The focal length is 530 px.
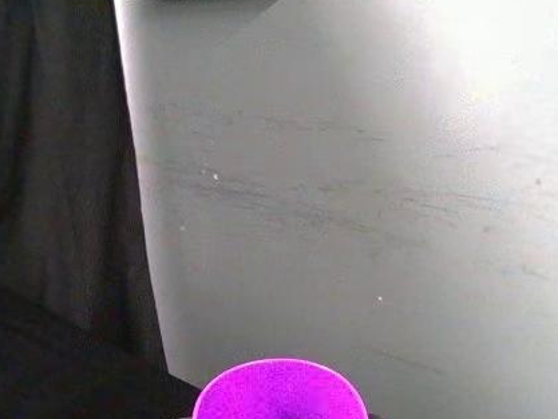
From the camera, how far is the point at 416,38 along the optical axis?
0.681m

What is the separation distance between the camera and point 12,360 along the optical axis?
2.168ft

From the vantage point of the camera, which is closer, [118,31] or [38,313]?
[38,313]

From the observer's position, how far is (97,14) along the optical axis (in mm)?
870

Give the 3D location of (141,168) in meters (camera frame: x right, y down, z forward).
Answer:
(-0.270, -0.081, 1.022)

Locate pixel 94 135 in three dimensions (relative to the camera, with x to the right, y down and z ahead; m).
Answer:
(-0.324, -0.129, 0.913)

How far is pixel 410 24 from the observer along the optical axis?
68.2 cm

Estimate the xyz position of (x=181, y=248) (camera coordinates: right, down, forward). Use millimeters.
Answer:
(-190, 76, 1009)

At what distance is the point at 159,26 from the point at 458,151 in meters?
0.547

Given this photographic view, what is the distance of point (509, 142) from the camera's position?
25.47 inches

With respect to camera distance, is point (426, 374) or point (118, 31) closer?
point (426, 374)

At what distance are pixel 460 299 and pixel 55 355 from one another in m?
0.551

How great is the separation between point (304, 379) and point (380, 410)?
741 mm

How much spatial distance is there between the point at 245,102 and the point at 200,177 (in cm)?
16.9

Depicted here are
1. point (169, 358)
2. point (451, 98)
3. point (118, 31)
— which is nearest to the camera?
point (451, 98)

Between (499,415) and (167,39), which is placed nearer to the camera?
(499,415)

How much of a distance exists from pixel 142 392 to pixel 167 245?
450mm

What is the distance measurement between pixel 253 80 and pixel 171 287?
45.7 cm

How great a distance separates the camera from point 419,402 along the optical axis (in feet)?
2.596

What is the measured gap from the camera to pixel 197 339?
1.050 m

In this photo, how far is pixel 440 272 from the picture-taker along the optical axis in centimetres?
72.7

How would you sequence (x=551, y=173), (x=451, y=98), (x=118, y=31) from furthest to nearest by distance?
(x=118, y=31), (x=451, y=98), (x=551, y=173)

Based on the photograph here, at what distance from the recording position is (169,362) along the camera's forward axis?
1.128m
